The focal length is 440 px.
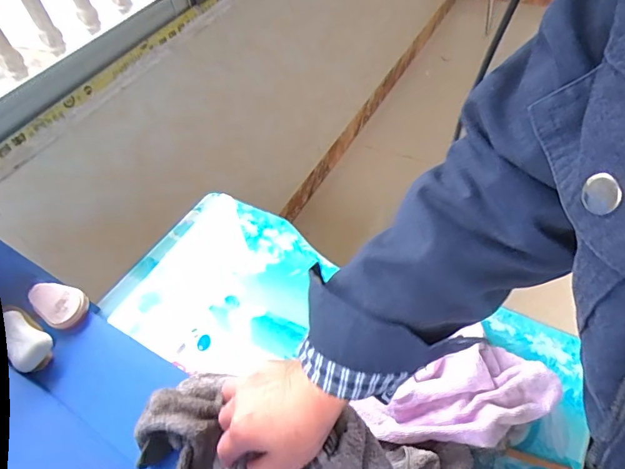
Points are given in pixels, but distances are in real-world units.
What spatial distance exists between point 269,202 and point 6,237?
708 mm

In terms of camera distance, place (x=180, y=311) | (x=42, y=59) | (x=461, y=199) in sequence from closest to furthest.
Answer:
(x=461, y=199), (x=180, y=311), (x=42, y=59)

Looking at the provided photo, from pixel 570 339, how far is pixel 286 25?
0.991 m

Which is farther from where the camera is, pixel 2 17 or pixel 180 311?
pixel 2 17

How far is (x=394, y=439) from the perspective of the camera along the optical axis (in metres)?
0.487

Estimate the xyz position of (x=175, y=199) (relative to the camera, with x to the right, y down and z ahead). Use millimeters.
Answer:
(-305, -77, 983)

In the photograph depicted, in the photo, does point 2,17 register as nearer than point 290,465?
No

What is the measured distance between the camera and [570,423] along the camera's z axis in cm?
53.5

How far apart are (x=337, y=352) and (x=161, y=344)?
15.98 inches

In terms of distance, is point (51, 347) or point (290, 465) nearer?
point (290, 465)

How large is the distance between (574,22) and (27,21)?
184.2 centimetres

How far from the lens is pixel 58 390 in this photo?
1.597ft

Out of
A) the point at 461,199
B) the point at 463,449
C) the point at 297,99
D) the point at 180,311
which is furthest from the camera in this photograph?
the point at 297,99

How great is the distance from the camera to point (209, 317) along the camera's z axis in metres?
0.675

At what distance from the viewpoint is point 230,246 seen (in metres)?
0.767

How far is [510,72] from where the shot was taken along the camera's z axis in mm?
286

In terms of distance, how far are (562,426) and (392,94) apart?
1.704m

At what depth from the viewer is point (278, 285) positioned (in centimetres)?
69.5

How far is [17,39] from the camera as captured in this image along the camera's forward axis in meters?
1.527

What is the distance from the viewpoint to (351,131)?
6.033 ft

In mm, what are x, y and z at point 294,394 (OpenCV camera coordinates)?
(-14, 124, 343)

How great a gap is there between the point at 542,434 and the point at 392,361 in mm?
336

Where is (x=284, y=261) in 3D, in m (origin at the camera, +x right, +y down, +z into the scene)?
(-0.046, 0.045, 0.726)
